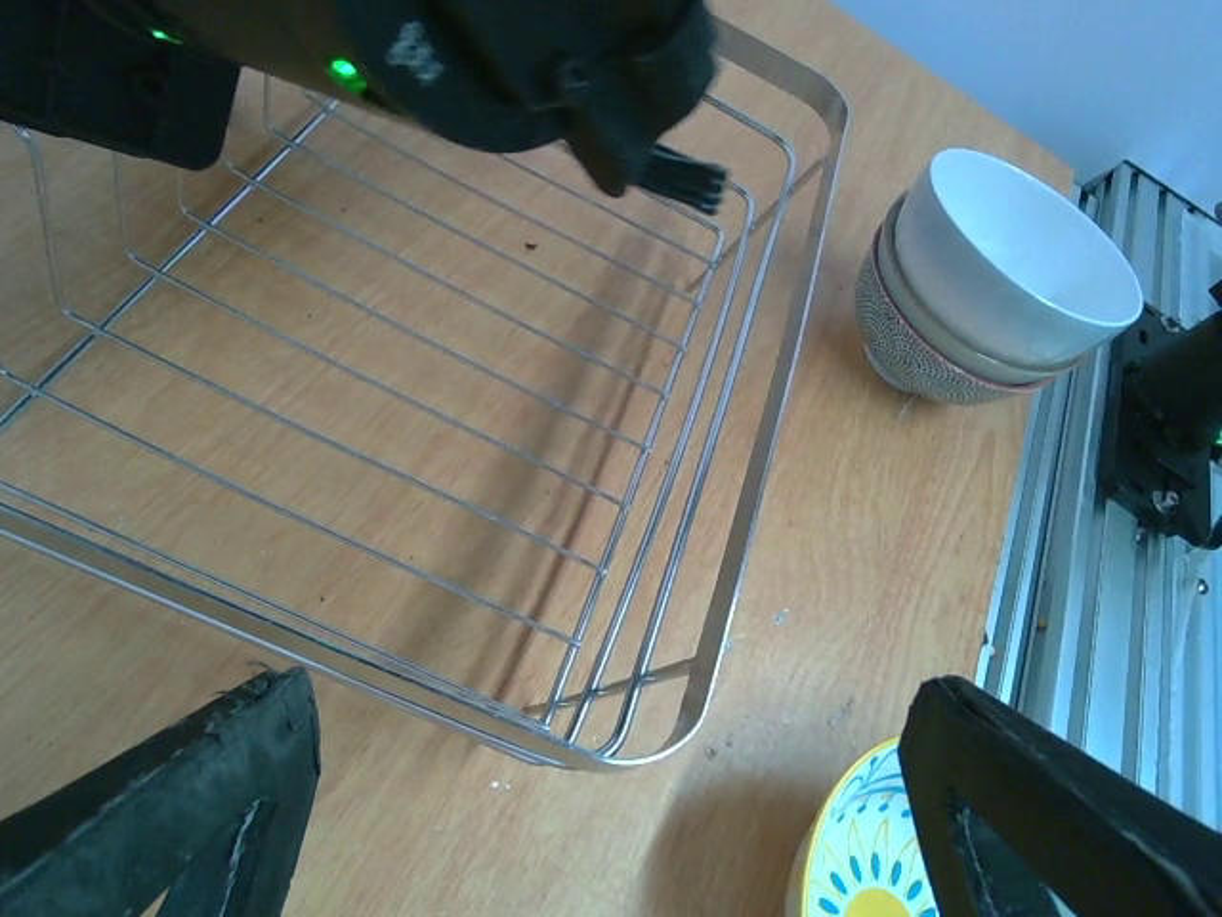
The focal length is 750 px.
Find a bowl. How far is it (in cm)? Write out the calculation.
Location: (999, 304)
Opposite edges: (921, 176), (1093, 347)
Apparent size = sqrt((1093 - 921)**2 + (347 - 176)**2) = 243 px
Actual size ~ 10.9 cm
Distance from the camera = focal length * actual size / apparent size = 750 * 10.9 / 243 = 33.6 cm
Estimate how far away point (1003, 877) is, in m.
0.078
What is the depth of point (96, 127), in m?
0.145
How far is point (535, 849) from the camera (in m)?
0.245
